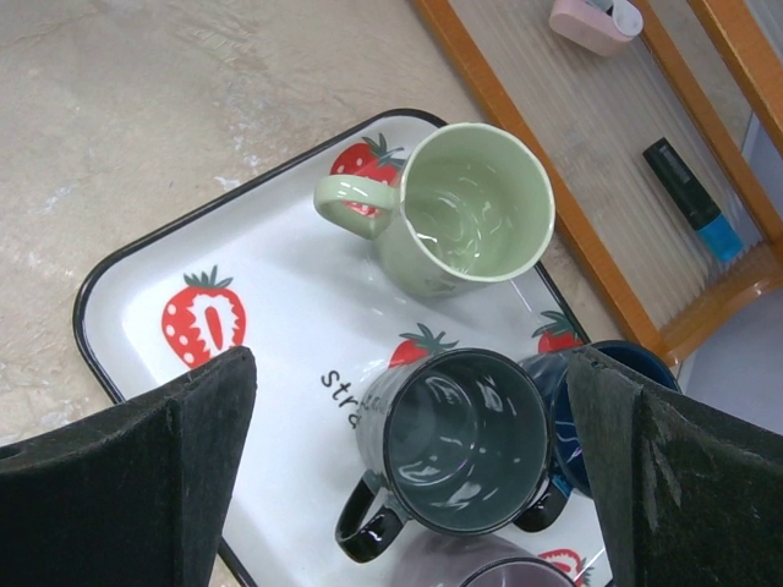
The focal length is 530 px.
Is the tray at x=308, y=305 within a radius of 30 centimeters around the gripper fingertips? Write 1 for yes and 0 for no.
1
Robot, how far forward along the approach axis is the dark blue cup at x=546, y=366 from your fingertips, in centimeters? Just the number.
8.1
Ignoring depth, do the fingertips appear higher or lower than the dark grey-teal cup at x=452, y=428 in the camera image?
higher
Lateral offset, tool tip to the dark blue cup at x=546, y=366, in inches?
right: 3.0
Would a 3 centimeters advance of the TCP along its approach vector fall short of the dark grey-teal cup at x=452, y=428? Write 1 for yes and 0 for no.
1
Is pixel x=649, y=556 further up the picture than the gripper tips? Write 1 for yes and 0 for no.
0
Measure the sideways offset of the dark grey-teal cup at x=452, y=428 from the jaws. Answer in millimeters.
right: 24
